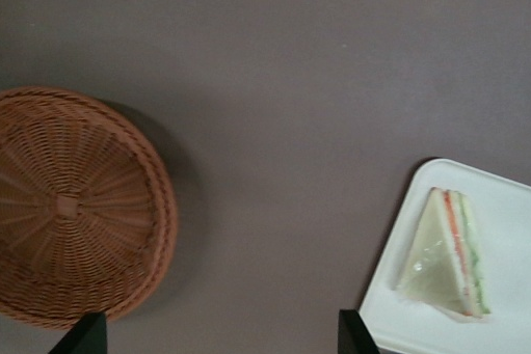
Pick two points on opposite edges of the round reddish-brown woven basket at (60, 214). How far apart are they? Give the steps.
Physical span ~ 28.6 cm
Edge pixels: (60, 89), (60, 327)
Span in the image = 327 - 89 = 238 px
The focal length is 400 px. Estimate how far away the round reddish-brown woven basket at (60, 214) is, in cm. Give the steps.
Depth = focal length * physical span / span in the image = 400 * 28.6 / 238 = 48.1 cm
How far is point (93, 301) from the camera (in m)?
0.500
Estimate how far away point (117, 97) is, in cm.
49.0
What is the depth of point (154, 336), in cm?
54.6
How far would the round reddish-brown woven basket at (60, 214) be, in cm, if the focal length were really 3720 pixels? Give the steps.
Depth = focal length * physical span / span in the image = 3720 * 28.6 / 238 = 447.0 cm
